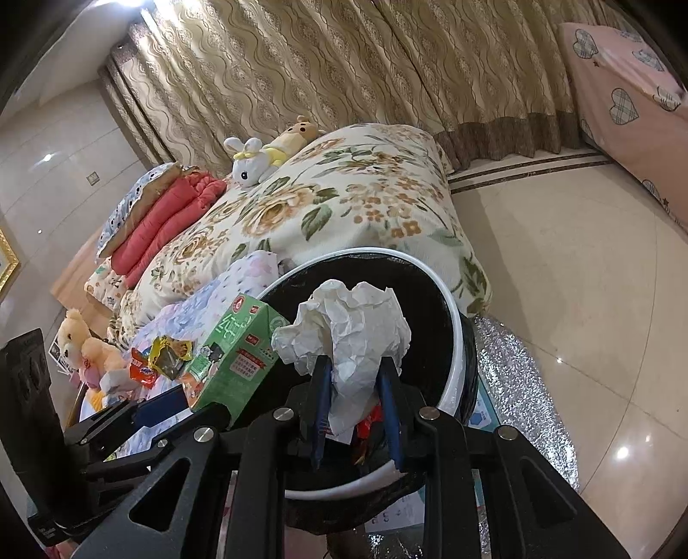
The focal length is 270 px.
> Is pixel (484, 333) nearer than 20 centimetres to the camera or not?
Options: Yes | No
No
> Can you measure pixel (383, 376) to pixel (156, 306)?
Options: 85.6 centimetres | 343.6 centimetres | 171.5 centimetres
85.6 centimetres
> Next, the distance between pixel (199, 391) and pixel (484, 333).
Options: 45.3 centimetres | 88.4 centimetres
45.3 centimetres
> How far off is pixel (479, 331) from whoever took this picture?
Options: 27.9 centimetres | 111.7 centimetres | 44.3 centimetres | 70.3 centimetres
44.3 centimetres
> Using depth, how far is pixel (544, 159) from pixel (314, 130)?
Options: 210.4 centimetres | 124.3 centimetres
124.3 centimetres
